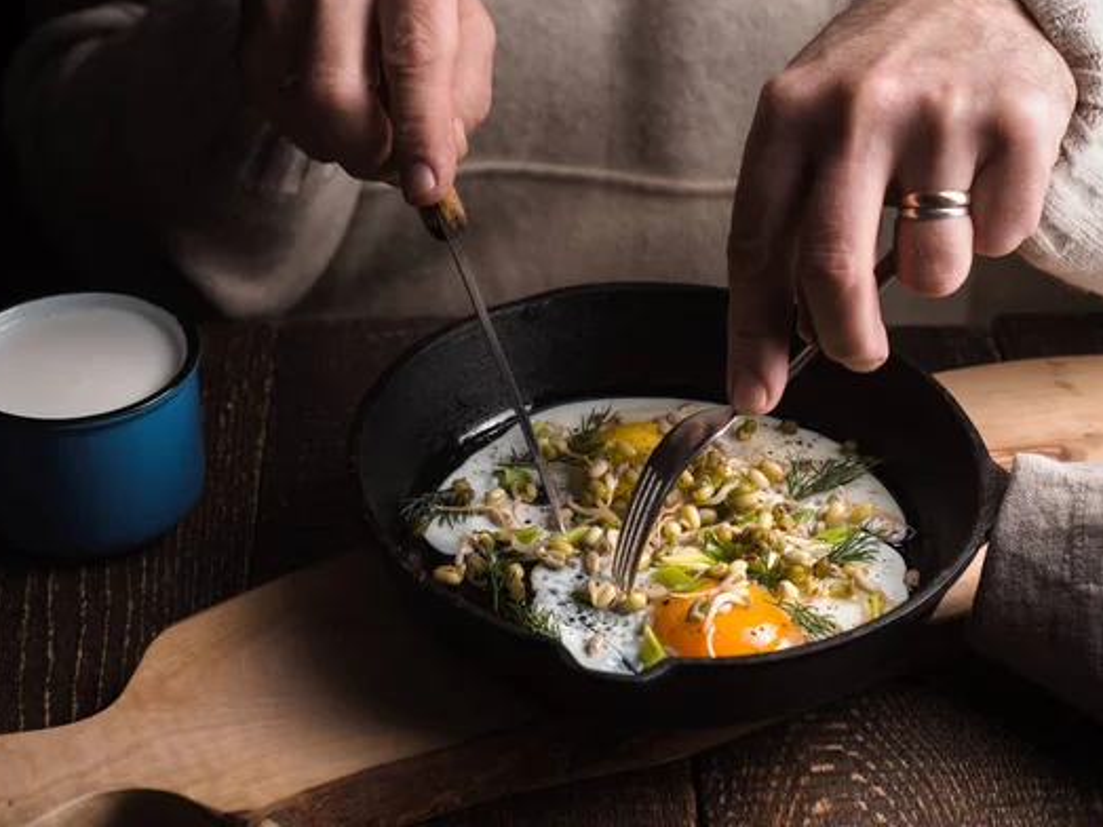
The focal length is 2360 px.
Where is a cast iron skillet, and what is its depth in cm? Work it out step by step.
Location: (661, 366)
Endpoints: (357, 429), (983, 536)
Span in pixels = √((983 − 357)² + (536 − 429)²) = 635 px
Real span ≈ 21.9 cm
Depth = focal length × real span ÷ span in pixels = 2360 × 21.9 ÷ 635 = 81.4 cm
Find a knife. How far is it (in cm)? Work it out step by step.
Location: (452, 231)
Endpoints: (439, 201), (566, 530)
Span in pixels = √((566 − 439)² + (530 − 201)²) = 353 px
Real span ≈ 11.8 cm
Depth = focal length × real span ÷ span in pixels = 2360 × 11.8 ÷ 353 = 78.9 cm
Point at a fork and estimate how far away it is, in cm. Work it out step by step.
Location: (686, 454)
Endpoints: (610, 572), (893, 252)
Span in pixels = √((893 − 610)² + (572 − 252)²) = 427 px
Real span ≈ 14.1 cm
Depth = focal length × real span ÷ span in pixels = 2360 × 14.1 ÷ 427 = 77.9 cm
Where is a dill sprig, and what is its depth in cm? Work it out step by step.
Location: (825, 473)
Endpoints: (787, 484), (878, 463)
Span in pixels = √((878 − 787)² + (484 − 463)²) = 93 px
Real span ≈ 3.2 cm
Depth = focal length × real span ÷ span in pixels = 2360 × 3.2 ÷ 93 = 81.2 cm
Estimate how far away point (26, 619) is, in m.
0.799
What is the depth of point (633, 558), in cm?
76.9
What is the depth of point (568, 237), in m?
1.037
